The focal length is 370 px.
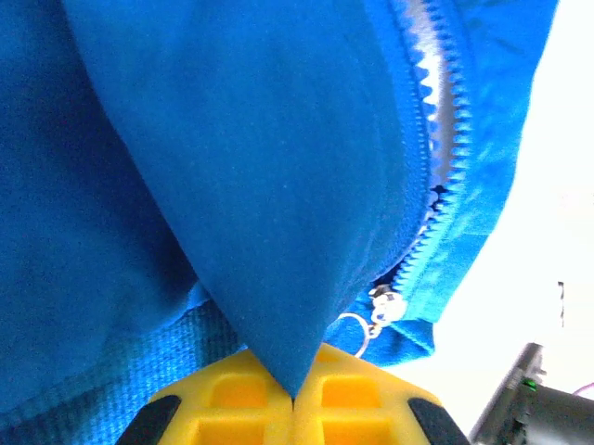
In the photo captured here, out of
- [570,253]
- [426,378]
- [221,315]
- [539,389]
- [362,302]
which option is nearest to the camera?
[221,315]

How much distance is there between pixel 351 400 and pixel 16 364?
0.064 meters

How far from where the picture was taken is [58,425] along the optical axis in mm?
74

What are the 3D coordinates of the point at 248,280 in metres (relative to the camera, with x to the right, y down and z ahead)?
(-0.010, 0.012, 0.083)

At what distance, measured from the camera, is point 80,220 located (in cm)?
7.4

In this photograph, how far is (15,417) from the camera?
0.069 m

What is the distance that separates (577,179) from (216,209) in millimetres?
642

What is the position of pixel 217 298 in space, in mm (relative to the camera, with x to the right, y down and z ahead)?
(-16, 16, 81)

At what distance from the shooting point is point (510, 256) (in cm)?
34.2

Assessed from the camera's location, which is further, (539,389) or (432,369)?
(539,389)

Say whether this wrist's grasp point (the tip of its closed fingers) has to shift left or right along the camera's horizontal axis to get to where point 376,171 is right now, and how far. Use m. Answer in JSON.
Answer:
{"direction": "right", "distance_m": 0.027}

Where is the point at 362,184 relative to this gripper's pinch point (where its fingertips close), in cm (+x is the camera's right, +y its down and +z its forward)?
(2.1, -4.7, 1.9)

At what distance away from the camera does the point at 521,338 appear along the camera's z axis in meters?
0.380

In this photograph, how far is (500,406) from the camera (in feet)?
1.077

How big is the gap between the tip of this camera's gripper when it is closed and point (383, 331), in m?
0.069

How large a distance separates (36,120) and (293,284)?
0.061 m

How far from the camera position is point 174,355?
0.294 feet

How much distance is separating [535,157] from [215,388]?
462 millimetres

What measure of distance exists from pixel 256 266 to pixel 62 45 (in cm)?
5.8

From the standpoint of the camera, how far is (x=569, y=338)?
58.1 centimetres

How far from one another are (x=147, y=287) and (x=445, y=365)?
21.6 centimetres

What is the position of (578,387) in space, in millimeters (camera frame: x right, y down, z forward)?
(462, 259, 580)

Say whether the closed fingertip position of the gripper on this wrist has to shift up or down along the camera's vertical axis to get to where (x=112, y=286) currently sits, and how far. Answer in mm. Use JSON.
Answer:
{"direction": "up", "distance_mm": 21}

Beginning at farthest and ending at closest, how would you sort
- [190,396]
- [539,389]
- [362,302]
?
[539,389] → [362,302] → [190,396]

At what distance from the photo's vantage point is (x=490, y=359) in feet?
1.000

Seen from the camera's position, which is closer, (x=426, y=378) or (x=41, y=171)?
(x=41, y=171)
